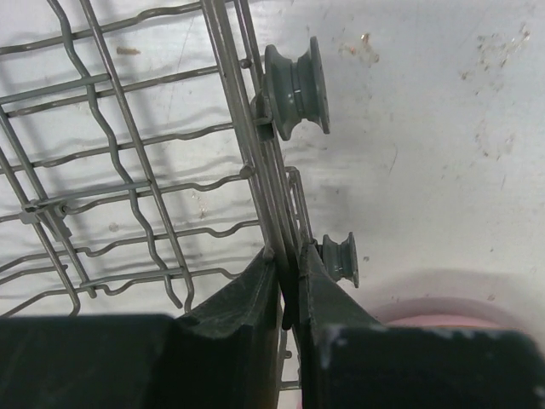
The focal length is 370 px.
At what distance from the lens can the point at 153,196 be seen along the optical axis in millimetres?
238

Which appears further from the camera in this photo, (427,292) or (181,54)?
(427,292)

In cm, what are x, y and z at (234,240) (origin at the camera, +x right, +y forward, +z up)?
(-2.4, 24.4, -2.4)

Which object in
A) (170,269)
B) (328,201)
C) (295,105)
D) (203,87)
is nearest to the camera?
(295,105)

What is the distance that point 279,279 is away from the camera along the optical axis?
0.396 feet

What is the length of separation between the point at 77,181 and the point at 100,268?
6.5cm

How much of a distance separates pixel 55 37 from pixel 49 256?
0.139 metres

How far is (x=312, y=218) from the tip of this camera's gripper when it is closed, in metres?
0.085

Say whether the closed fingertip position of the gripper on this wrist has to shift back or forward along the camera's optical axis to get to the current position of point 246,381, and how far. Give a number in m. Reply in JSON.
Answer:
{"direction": "back", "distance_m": 0.093}

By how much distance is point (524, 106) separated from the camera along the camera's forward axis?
190 millimetres

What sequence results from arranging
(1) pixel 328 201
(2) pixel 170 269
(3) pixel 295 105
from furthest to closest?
(2) pixel 170 269 → (1) pixel 328 201 → (3) pixel 295 105

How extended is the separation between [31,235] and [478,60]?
29.5cm

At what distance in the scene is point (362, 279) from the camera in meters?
0.246

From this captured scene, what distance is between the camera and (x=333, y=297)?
3.45 inches

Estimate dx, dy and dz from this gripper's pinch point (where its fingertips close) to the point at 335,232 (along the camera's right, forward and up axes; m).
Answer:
(0.032, 0.085, 0.001)

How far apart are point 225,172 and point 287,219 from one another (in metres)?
0.107

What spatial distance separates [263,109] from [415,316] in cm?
20.5

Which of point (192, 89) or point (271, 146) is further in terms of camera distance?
point (192, 89)

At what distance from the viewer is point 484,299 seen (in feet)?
0.795

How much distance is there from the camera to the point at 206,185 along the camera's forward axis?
0.754 ft

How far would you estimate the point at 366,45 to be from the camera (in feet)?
0.616

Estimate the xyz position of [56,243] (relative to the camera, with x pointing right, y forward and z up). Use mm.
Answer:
(-144, 258, -26)

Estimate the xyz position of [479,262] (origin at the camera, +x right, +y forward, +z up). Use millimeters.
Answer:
(137, 231, -38)

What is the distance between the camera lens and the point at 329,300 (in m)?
0.086

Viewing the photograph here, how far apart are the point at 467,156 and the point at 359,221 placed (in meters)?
0.074

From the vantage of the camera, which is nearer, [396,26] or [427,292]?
[396,26]

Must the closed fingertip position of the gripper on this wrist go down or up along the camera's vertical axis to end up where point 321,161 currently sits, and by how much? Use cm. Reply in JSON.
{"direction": "up", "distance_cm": 4.4}
